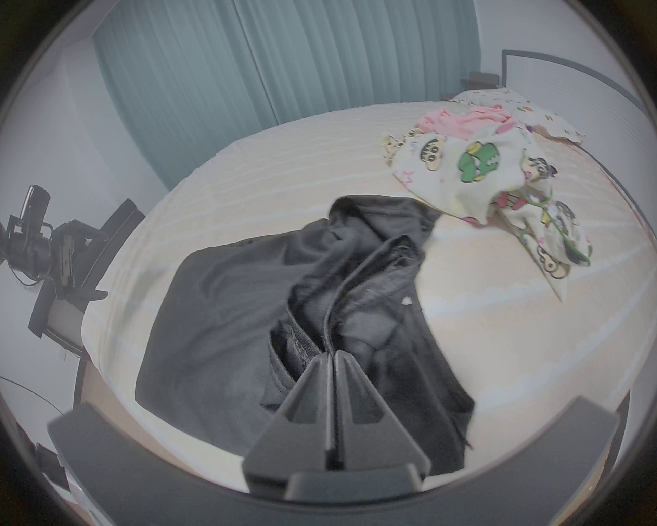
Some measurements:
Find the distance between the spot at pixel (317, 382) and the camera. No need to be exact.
~6 centimeters.

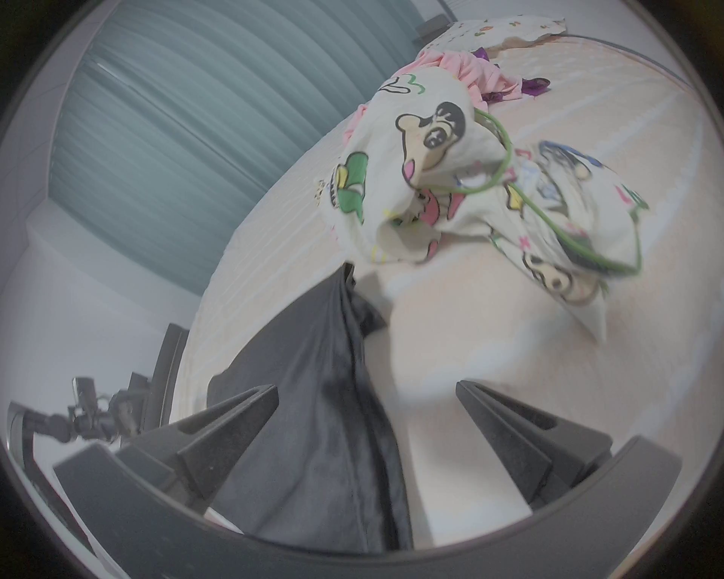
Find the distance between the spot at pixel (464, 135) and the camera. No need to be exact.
~6 centimeters.

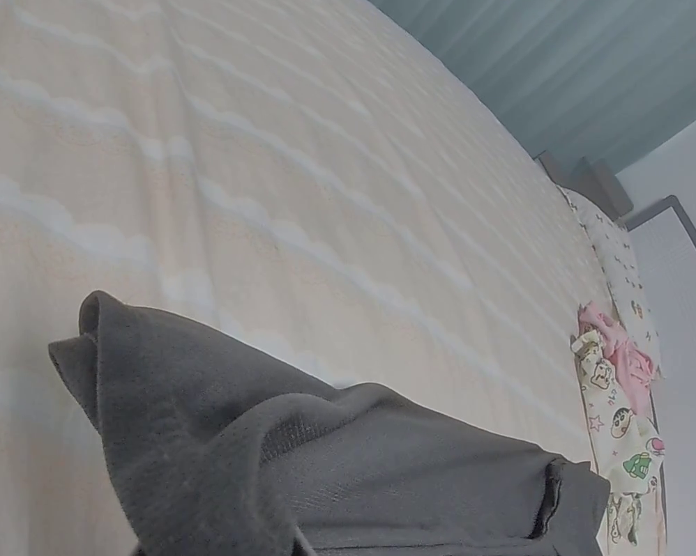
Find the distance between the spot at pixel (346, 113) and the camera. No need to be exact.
~36 centimeters.

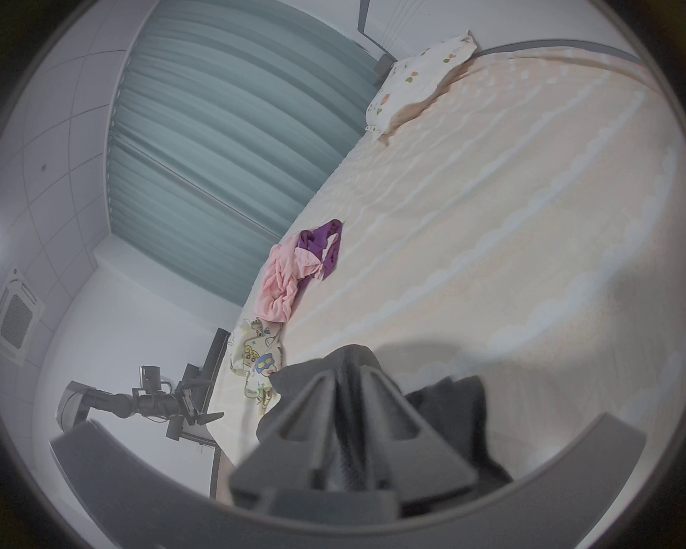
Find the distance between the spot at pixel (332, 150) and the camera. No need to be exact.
~127 centimeters.

